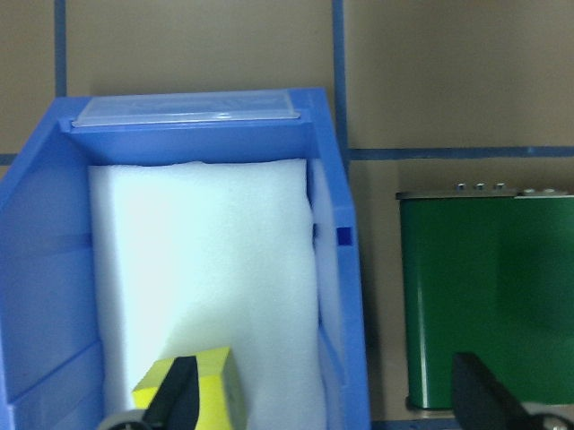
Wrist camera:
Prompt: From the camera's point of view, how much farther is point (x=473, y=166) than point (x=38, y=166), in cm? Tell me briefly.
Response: Relative to the camera, point (x=473, y=166) is deeper than point (x=38, y=166) by 10.2 cm.

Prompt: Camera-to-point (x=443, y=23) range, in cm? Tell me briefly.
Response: Point (x=443, y=23) sits 35.8 cm from the camera.

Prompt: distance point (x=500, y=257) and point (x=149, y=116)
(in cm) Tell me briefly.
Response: The distance separating point (x=500, y=257) and point (x=149, y=116) is roughly 26.0 cm.

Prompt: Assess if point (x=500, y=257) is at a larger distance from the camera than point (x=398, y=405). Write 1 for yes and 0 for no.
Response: 0

